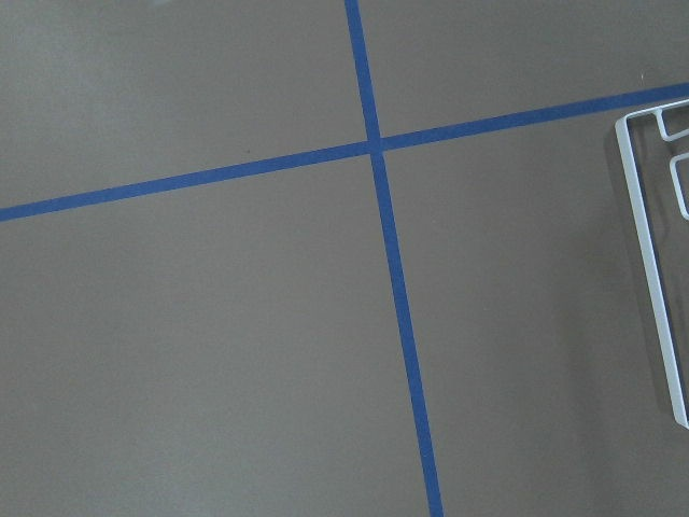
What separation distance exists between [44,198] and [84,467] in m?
0.222

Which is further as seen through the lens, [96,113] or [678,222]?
[96,113]

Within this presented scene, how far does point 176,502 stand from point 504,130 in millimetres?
388

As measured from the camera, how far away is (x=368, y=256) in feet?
1.261

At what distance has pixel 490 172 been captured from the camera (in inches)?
14.78

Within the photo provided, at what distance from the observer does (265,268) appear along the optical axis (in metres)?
0.391

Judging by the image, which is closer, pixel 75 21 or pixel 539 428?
pixel 539 428

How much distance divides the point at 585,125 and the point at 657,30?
8.6cm

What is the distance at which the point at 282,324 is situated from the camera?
15.40 inches

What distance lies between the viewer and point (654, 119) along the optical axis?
36.3 centimetres

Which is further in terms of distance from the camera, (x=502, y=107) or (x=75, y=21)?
(x=75, y=21)

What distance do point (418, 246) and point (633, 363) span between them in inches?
7.11

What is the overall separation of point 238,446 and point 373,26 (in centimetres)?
34.3

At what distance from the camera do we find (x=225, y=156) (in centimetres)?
39.2

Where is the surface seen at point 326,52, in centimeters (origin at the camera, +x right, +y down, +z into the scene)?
(-1.4, -16.0, 38.4)

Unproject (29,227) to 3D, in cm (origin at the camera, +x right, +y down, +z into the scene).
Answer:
(-25.7, -2.7, 40.7)

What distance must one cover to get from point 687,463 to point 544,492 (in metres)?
0.107

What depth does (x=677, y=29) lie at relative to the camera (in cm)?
36.3

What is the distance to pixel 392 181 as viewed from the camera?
1.253 feet

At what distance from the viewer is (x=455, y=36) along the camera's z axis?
0.376 m

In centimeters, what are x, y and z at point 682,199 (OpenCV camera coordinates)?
(24.3, -4.4, 35.9)
